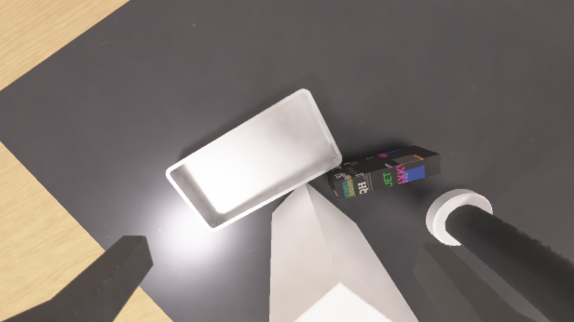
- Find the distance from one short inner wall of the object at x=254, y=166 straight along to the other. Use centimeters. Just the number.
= 20.3
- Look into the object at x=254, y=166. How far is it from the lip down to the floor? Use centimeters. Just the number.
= 2.4
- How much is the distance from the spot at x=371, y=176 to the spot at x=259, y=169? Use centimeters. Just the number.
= 14.9
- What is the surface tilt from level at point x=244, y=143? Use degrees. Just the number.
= 0
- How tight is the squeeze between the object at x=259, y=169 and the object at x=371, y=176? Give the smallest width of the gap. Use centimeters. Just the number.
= 0.6
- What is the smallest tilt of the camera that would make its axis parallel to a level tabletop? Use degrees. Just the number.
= 75
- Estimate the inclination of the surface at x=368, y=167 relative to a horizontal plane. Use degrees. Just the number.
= 90
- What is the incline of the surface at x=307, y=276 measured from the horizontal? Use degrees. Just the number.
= 90
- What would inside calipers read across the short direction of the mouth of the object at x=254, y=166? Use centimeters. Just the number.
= 9.9
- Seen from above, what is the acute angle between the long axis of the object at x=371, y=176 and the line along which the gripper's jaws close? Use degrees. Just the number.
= 16
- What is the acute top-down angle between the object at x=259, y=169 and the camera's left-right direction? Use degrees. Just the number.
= 29
